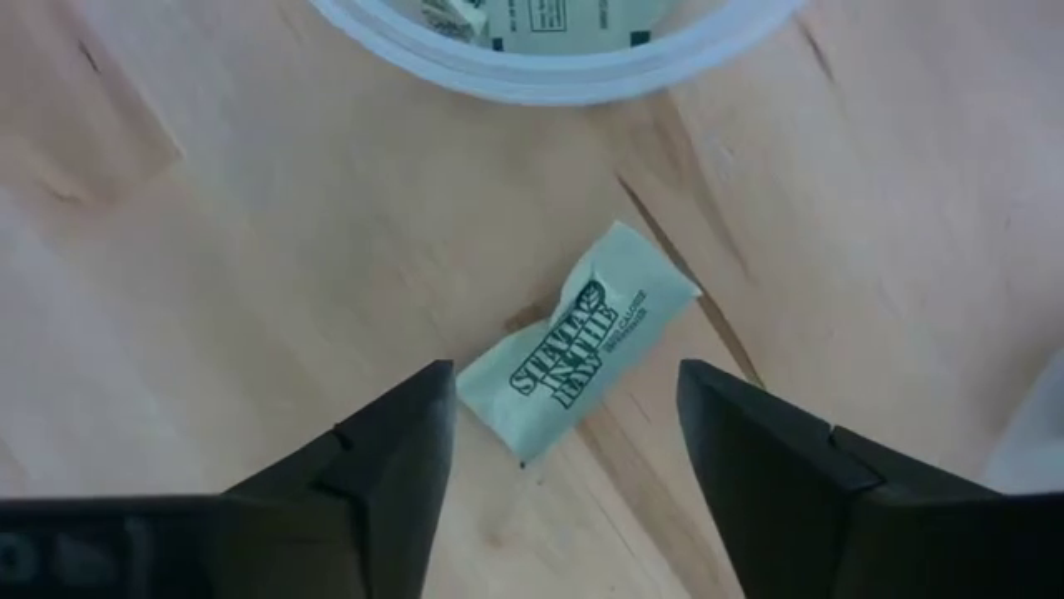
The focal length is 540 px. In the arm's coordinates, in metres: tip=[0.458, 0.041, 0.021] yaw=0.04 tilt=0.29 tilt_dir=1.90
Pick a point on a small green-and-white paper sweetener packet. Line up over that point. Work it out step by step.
Small green-and-white paper sweetener packet: at (544, 375)
Going straight down, the gripper lands at: (580, 365)
Gap right in the picture ~ -0.009 m
Gap up in the picture ~ -0.003 m
Picture right, in the arm's axes = (cos(yaw), sin(yaw)) = (cos(0.04), sin(0.04)) = (0.999, 0.040)
Picture up, in the arm's axes = (-sin(yaw), cos(yaw)) = (-0.040, 0.999)
Move = gap right * picture right + gap up * picture up = -0.009 * (0.999, 0.040) + (-0.003) * (-0.040, 0.999) = (-0.009, -0.003) m
Target = tip + move = (0.458, 0.041) + (-0.009, -0.003) = (0.449, 0.038) m
Distance to move = sqrt((-0.009)**2 + (-0.003)**2) = 0.009 m
Lined up before the move (within 0.02 m)? 0.009 < 0.02, so yes
